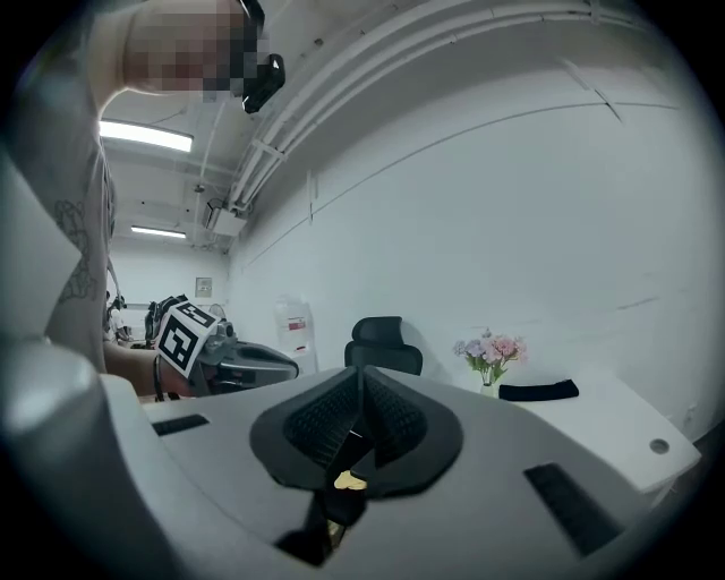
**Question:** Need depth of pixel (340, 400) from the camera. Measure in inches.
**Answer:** Looks like 3.1 in.

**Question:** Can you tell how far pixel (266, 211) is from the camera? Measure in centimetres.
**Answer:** It's about 243.2 cm away.

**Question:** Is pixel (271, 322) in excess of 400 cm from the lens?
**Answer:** No.

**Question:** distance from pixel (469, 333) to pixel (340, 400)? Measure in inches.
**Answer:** They're about 33.6 in apart.

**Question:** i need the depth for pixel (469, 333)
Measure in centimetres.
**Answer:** 73.3 cm or so.

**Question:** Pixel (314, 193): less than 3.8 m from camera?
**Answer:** Yes.

